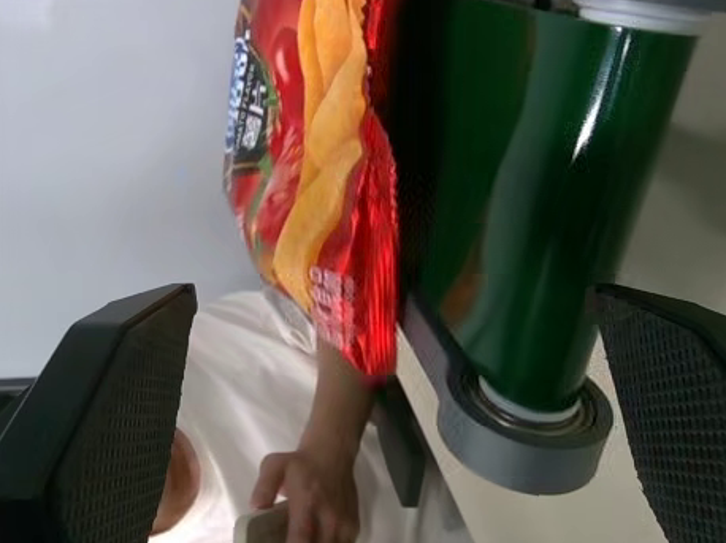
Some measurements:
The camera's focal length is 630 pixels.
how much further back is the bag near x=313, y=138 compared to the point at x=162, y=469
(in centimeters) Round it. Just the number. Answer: 9
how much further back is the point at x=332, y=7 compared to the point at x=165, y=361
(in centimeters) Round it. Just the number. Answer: 6
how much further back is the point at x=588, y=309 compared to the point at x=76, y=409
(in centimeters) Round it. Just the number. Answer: 5
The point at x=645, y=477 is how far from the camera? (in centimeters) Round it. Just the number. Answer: 9
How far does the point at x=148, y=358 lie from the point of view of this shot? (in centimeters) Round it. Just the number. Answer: 8
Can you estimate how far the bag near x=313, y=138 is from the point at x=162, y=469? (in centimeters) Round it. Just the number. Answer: 11
